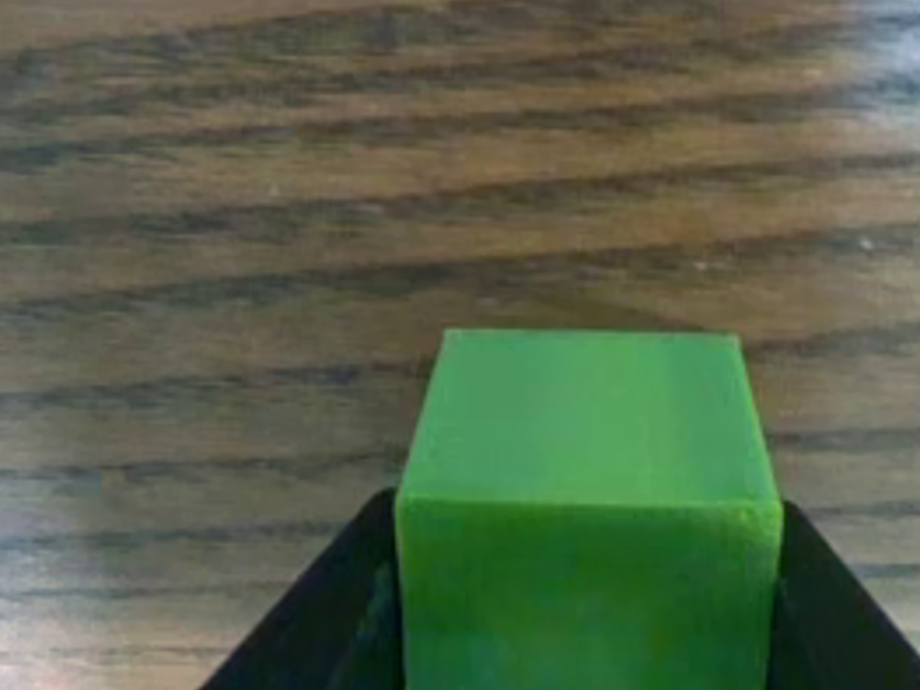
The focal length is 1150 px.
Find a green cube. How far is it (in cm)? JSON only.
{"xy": [589, 499], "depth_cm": 7.5}
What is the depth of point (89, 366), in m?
0.103
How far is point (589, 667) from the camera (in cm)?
7.6
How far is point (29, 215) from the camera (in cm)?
9.9
